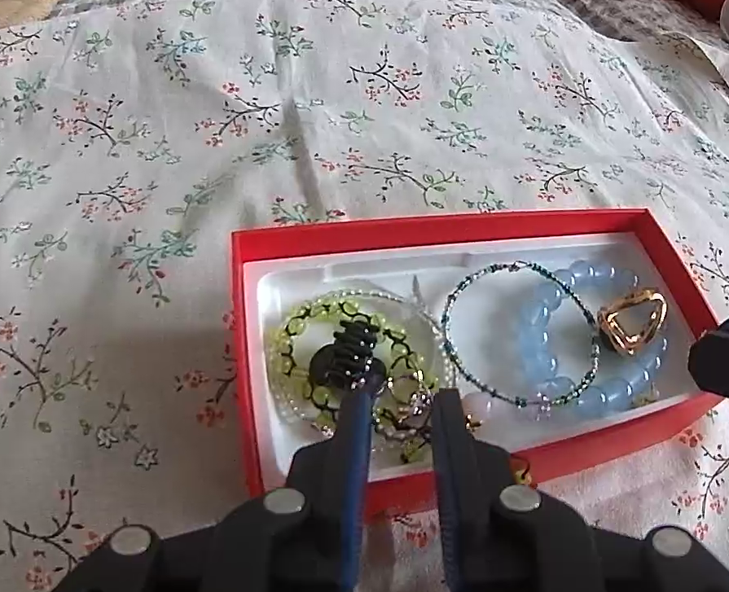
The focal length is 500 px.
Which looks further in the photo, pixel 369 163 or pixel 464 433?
pixel 369 163

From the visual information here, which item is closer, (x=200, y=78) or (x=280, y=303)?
(x=280, y=303)

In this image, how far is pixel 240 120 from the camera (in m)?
0.32

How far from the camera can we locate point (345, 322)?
156 mm

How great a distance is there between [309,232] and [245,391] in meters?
0.06

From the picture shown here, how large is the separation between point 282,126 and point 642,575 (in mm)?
318

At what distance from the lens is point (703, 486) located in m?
0.17

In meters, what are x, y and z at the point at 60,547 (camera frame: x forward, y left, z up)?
(0.143, 0.113, -0.092)

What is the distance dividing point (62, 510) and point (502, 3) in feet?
1.63

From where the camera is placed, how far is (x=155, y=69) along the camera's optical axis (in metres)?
0.32

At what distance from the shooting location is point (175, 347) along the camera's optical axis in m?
0.20

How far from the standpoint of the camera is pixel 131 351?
19.5 cm

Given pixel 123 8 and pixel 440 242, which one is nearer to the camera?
pixel 440 242

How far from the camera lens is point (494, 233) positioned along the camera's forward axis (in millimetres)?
190

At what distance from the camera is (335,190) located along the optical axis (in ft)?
0.85

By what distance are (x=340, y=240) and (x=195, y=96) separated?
0.696 feet

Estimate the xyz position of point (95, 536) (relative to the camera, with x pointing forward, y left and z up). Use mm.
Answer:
(150, 100, -88)

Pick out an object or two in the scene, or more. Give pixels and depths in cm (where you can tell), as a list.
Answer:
- soft floral bedspread (94,174): 28.2 cm
- pale blue bead bracelet (551,329)
